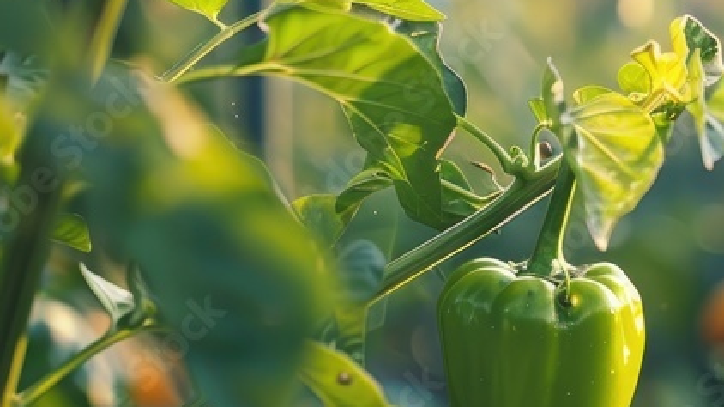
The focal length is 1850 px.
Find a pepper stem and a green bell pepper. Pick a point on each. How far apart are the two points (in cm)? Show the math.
Pepper stem: pixel (553, 225), depth ≈ 71.8 cm
Green bell pepper: pixel (539, 373), depth ≈ 71.0 cm
Difference in the image plane ≈ 5.7 cm
Depth difference = 71.8 - 71.0 = 0.8 cm
Distance = √(difference in the image plane² + depth difference²) = √(5.7² + 0.8²) = 5.8 cm
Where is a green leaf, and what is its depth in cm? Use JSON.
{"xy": [211, 256], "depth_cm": 48.2}
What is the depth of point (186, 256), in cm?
48.0
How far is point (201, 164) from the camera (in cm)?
48.7
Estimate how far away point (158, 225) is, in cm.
48.1
